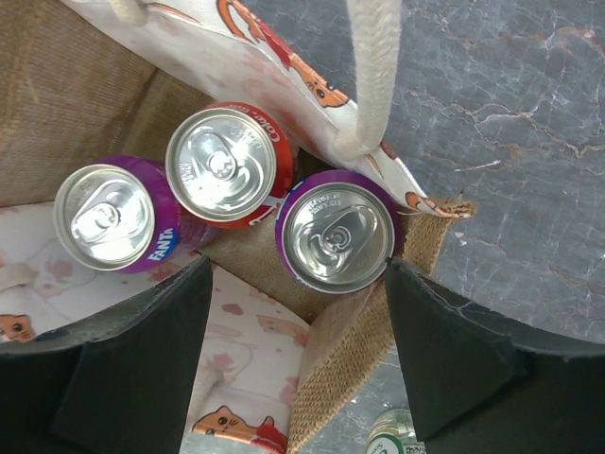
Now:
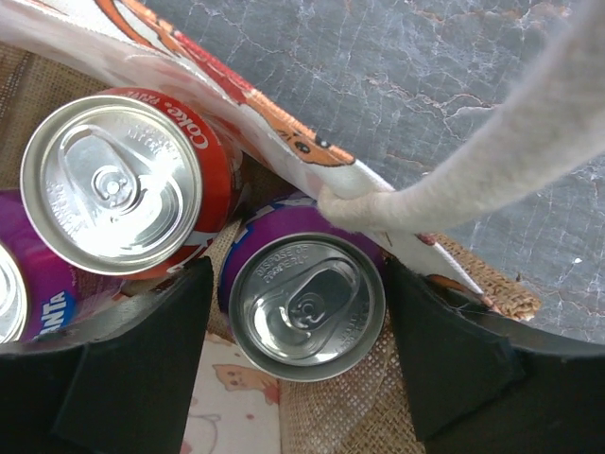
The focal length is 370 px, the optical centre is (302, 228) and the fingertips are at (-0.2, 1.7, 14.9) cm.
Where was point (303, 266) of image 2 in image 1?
[337, 207]
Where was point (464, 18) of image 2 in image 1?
[494, 41]
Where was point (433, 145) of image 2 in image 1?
[464, 146]
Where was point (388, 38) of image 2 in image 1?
[427, 59]
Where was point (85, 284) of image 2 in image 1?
[184, 227]
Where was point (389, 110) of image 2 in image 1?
[427, 116]
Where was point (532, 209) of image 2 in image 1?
[558, 205]
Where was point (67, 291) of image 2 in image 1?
[174, 228]
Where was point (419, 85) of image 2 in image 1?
[453, 96]
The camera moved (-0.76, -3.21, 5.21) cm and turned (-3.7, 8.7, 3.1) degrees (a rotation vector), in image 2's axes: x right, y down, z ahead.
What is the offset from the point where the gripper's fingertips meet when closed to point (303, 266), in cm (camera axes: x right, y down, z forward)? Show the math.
Same point in image 1: (337, 207)
Lens distortion: small
With the camera's turn undone = (337, 207) rotated by (3.7, -8.7, -3.1) degrees = (279, 183)
Shift in y = 183 - 266 = -83 px
Pixels from centre = 183 - 228 = -45 px
Depth = (focal length * move down - pixels from centre * move ahead) / shift = (370 * (-3.21) - (-45) * 5.21) / (-83) = (-1187.7 - (-234.45)) / (-83) = -953.25 / (-83) = 11.5 cm
Right of the camera = (x - centre x) * depth / focal length = (303 - 302) * 11.5 / 370 = 0.0 cm
Down from the camera = (y - centre y) * depth / focal length = (266 - 228) * 11.5 / 370 = 1.2 cm
Offset = (right, down, depth) - fingertips = (0.0, 1.2, 11.5) - (-0.2, 1.7, 14.9) = (0.2, -0.5, -3.4) cm
Would the fingertips close on that exact spot? no
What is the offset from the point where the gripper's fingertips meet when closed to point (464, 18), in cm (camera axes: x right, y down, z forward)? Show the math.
Same point in image 1: (494, 41)
Lens distortion: small
With the camera's turn undone = (494, 41) rotated by (3.7, -8.7, -3.1) degrees = (422, 14)
Shift in x = 422 - 464 = -42 px
Pixels from centre = 422 - 302 = 120 px
Depth = (focal length * move right - pixels from centre * move ahead) / shift = (370 * (-0.76) - 120 * 5.21) / (-42) = (-281.2 - 625.2) / (-42) = -906.4 / (-42) = 21.6 cm
Right of the camera ≈ 9.6 cm
Down from the camera ≈ -12.4 cm
Offset = (right, down, depth) - fingertips = (9.6, -12.4, 21.6) - (-0.2, 1.7, 14.9) = (9.8, -14.1, 6.7) cm
Would the fingertips close on that exact spot? no
